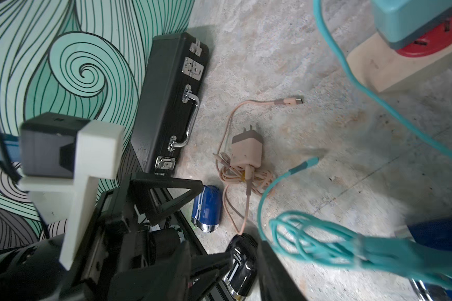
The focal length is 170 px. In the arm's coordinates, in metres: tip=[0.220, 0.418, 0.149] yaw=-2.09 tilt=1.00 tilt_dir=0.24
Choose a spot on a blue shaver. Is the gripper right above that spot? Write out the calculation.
Blue shaver: at (206, 207)
Spot straight below the gripper: (316, 220)
Error right in the image ~ -0.159 m
Error up in the image ~ 0.002 m
Image right, in the arm's axes = (cos(yaw), sin(yaw)) = (cos(-2.09), sin(-2.09)) = (-0.496, -0.868)
Image up, in the arm's axes = (-sin(yaw), cos(yaw)) = (0.868, -0.496)
Move = error right * image right + error up * image up = -0.159 * (-0.496, -0.868) + 0.002 * (0.868, -0.496) = (0.081, 0.137) m
Target = tip + move = (0.220, 0.418) + (0.081, 0.137) = (0.301, 0.555) m
Length of the move = sqrt(0.081**2 + 0.137**2) = 0.159 m
Lined up (within 0.02 m)? 0.159 >= 0.02, so no
